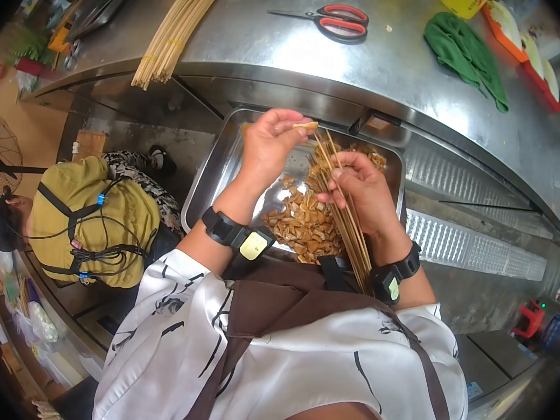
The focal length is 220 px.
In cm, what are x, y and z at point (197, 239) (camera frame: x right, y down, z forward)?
(-11.3, 4.1, 27.7)

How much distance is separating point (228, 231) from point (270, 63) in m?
0.228

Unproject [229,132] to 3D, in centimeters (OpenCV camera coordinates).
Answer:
(-10.6, -16.3, 42.4)

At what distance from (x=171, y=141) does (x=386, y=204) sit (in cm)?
116.2

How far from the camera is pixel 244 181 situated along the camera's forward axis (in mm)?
272

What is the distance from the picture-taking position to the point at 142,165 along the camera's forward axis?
0.822 m

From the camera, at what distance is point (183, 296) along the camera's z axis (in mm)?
240

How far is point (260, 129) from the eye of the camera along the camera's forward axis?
273mm

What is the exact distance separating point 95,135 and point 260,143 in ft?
3.429

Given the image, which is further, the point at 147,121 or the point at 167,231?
the point at 147,121

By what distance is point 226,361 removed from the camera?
0.141 meters

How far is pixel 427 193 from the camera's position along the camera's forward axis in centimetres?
95.7

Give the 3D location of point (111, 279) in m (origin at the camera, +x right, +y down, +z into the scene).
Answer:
(-0.527, 0.225, 0.498)

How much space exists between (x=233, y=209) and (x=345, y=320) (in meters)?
0.187

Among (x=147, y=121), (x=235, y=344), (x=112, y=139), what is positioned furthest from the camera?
(x=112, y=139)

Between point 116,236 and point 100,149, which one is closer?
point 116,236

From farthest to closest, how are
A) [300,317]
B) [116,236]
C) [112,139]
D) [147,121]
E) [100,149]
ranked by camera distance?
1. [112,139]
2. [147,121]
3. [100,149]
4. [116,236]
5. [300,317]

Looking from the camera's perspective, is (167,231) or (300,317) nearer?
(300,317)

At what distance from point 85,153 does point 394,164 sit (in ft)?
4.243

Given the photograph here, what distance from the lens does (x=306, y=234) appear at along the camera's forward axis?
14.92 inches

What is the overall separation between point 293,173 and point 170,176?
88.1cm

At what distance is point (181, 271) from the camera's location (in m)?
0.262

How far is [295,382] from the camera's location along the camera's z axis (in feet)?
0.414
